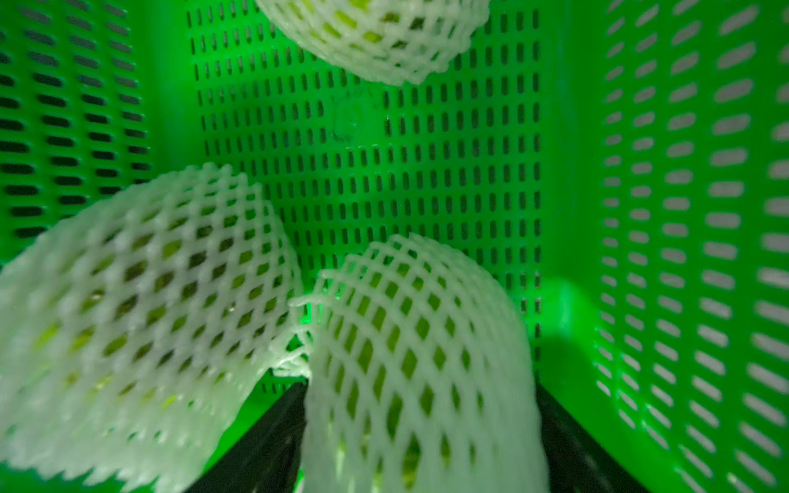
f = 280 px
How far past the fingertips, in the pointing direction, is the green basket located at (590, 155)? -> 2.1 in
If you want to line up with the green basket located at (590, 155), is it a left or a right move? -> right
